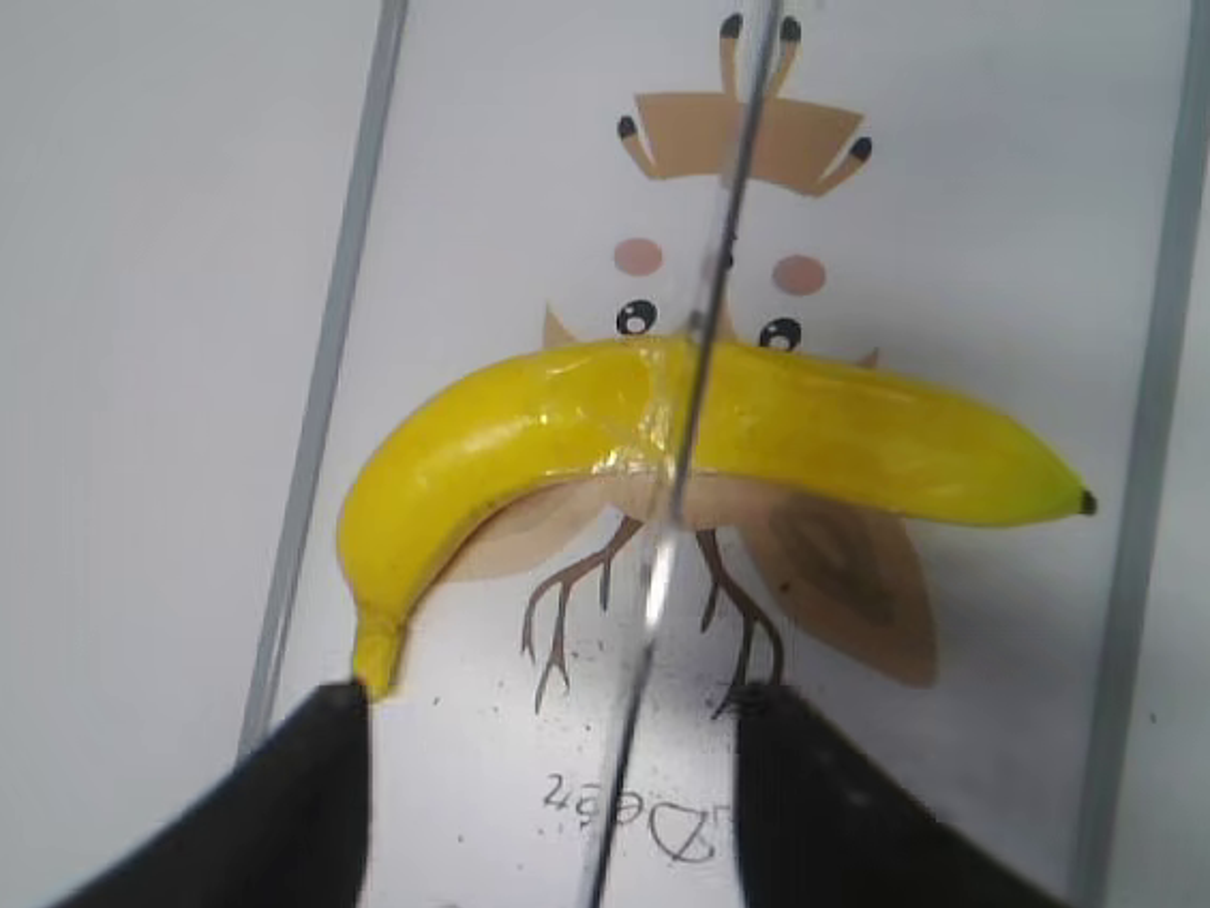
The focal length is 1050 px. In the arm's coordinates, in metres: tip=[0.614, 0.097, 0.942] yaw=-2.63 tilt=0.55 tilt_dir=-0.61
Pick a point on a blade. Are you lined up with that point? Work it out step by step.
Blade: pixel (675, 470)
Going straight down, the gripper lands at: (696, 690)
Offset right in the picture: about -0.001 m
Offset up in the picture: about 0.055 m
Picture right, in the arm's axes = (cos(yaw), sin(yaw)) = (cos(-2.63), sin(-2.63)) = (-0.872, -0.490)
Picture up, in the arm's axes = (-sin(yaw), cos(yaw)) = (0.490, -0.872)
Move = offset right * picture right + offset up * picture up = -0.001 * (-0.872, -0.490) + 0.055 * (0.490, -0.872) = (0.028, -0.047) m
Goal = tip + move = (0.614, 0.097) + (0.028, -0.047) = (0.642, 0.050) m
Length of the move = sqrt(0.028^2 + (-0.047)^2) = 0.055 m
Lined up (within 0.02 m)? 0.055 >= 0.02, so no
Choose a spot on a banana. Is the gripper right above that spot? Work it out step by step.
Banana: pixel (883, 440)
Going straight down, the gripper lands at: (696, 690)
Offset right in the picture: about 0.046 m
Offset up in the picture: about 0.059 m
Picture right, in the arm's axes = (cos(yaw), sin(yaw)) = (cos(-2.63), sin(-2.63)) = (-0.872, -0.490)
Picture up, in the arm's axes = (-sin(yaw), cos(yaw)) = (0.490, -0.872)
Move = offset right * picture right + offset up * picture up = 0.046 * (-0.872, -0.490) + 0.059 * (0.490, -0.872) = (-0.011, -0.074) m
Goal = tip + move = (0.614, 0.097) + (-0.011, -0.074) = (0.603, 0.023) m
Length of the move = sqrt((-0.011)^2 + (-0.074)^2) = 0.075 m
Lined up (within 0.02 m)? 0.075 >= 0.02, so no
